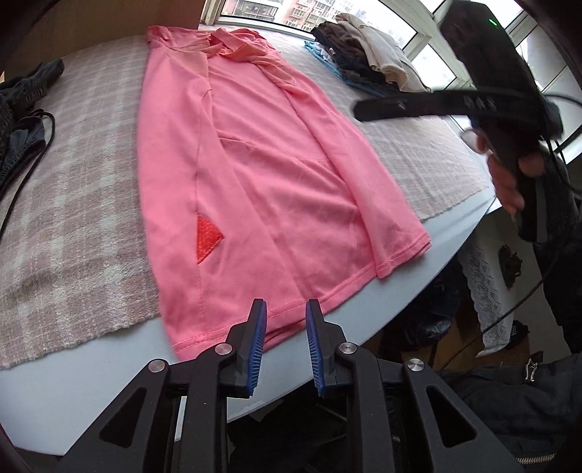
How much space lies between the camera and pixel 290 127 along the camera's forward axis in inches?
8.11

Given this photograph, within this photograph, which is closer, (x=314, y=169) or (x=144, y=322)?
(x=144, y=322)

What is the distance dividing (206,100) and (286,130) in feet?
0.280

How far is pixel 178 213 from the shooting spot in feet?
0.416

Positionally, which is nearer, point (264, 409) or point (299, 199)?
point (264, 409)

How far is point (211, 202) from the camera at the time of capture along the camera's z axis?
137mm

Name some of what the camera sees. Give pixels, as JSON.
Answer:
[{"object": "checked cloth", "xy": [73, 226]}, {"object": "table", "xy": [73, 371]}]

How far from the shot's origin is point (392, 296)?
180mm

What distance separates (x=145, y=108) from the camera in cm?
14.6

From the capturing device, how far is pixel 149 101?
14.8cm

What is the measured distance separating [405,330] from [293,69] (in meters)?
0.797

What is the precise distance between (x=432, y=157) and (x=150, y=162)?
51.8 centimetres

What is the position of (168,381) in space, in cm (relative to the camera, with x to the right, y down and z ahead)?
(-4.1, 4.6, 5.8)

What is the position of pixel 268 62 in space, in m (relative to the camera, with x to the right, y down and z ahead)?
(-0.030, -0.284, 0.255)

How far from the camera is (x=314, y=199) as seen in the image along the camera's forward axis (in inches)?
6.84

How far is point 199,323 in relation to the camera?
11.2 cm

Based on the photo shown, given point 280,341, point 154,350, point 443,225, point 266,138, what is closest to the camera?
point 154,350

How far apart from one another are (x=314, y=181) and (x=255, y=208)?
0.063 meters
